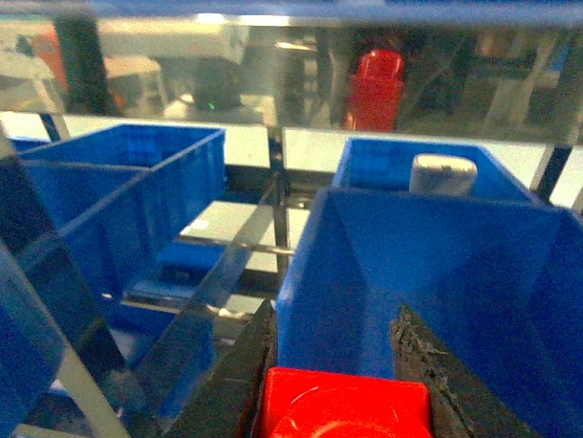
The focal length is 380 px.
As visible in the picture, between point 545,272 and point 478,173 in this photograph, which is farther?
point 478,173

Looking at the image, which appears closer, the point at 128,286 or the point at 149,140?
the point at 128,286

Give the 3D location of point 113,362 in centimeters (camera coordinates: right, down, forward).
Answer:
(-16.6, 13.4, 35.4)

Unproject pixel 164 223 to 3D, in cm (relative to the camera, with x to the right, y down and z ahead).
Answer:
(-24.5, 0.9, 74.2)

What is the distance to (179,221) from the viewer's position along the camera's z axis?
0.810 meters

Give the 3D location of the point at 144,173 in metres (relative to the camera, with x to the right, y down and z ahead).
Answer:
(-0.238, -0.073, 0.622)

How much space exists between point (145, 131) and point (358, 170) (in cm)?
59.6

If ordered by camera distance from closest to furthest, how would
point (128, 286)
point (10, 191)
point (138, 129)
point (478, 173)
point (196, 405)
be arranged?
1. point (196, 405)
2. point (10, 191)
3. point (128, 286)
4. point (478, 173)
5. point (138, 129)

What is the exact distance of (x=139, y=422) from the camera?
1.333 ft

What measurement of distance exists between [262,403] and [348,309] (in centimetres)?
53.0

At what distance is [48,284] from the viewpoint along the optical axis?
0.891 ft

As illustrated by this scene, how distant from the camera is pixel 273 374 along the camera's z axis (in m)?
0.077

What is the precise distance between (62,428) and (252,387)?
0.485 meters

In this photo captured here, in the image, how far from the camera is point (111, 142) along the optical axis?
1.043m

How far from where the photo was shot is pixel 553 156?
0.840m

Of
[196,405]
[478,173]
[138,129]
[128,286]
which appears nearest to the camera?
[196,405]

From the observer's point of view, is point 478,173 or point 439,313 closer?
point 439,313

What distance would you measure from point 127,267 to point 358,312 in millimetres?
374

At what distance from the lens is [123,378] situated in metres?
0.371

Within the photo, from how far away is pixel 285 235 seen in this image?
104.1 centimetres

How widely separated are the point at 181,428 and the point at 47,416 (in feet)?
1.648

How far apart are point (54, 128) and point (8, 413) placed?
87.7 centimetres

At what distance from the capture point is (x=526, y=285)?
0.575 m
